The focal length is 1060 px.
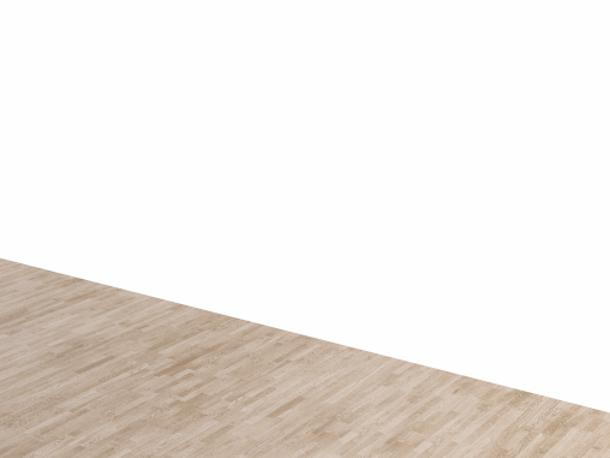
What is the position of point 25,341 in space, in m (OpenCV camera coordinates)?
(-1.10, 0.45, 4.15)

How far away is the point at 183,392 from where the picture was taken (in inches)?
146

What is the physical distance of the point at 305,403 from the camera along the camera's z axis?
12.0 feet

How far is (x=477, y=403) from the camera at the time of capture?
12.1 feet

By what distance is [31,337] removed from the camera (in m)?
4.20

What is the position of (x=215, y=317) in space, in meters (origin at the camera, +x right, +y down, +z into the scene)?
(-0.37, 0.37, 4.44)

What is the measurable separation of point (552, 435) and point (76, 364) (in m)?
1.70

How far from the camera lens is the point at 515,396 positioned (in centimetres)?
374

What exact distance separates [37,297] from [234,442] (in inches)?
65.3

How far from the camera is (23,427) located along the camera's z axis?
343cm

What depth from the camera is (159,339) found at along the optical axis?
419 cm

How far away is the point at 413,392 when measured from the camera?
12.3ft

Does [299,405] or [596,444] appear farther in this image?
[299,405]

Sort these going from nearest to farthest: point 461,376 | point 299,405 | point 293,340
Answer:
point 299,405, point 461,376, point 293,340

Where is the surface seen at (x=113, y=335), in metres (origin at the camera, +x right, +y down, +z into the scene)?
(-0.76, 0.43, 4.22)

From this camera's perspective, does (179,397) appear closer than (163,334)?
Yes

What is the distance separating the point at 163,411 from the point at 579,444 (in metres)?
1.32

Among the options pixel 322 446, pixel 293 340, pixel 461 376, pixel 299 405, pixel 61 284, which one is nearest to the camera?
pixel 322 446

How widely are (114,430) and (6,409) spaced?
0.42 m

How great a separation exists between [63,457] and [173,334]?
3.49 feet

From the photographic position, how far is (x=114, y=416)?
3520mm

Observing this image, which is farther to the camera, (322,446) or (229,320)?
(229,320)

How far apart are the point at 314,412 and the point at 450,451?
485 millimetres
